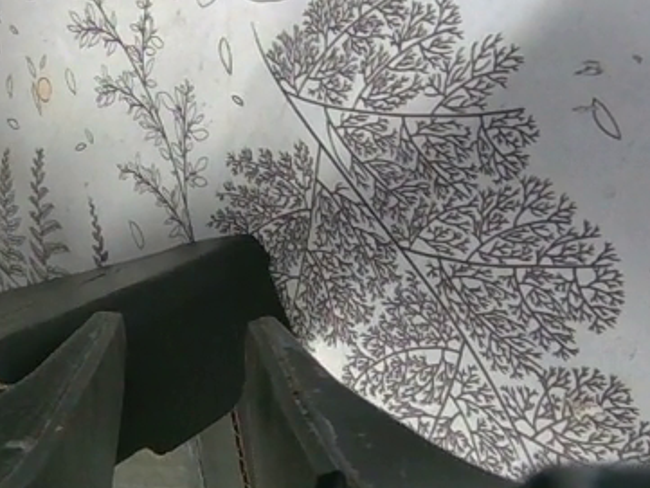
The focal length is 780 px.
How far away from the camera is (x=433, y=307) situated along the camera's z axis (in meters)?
0.166

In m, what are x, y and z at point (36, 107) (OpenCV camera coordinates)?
(-0.091, -0.043, 0.234)

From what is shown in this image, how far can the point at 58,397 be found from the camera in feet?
0.308

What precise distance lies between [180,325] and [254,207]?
3.9 cm

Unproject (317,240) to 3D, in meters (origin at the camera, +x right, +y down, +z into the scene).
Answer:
(-0.002, -0.001, 0.180)

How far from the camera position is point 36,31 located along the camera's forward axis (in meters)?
0.229

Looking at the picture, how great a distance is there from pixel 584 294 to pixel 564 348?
0.43 inches

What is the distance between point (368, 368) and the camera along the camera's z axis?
178 mm

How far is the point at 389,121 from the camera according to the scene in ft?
0.542

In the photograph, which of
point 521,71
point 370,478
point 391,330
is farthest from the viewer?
point 391,330

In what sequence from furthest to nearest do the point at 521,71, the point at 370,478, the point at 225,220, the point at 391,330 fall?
the point at 225,220 → the point at 391,330 → the point at 521,71 → the point at 370,478

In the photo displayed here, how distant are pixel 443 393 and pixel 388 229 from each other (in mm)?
36

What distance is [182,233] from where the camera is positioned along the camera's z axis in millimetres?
205

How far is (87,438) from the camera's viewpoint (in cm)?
8.7

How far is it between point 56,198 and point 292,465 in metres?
0.179

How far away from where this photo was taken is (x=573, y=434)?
154mm

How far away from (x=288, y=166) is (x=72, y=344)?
0.259 feet

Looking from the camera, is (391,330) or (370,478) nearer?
(370,478)

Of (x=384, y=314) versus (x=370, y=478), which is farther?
(x=384, y=314)

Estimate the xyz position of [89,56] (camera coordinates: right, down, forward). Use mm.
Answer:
(-68, -54, 216)

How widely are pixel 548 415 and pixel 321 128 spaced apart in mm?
74

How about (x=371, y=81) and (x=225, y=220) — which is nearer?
(x=371, y=81)

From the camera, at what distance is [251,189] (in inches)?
7.45
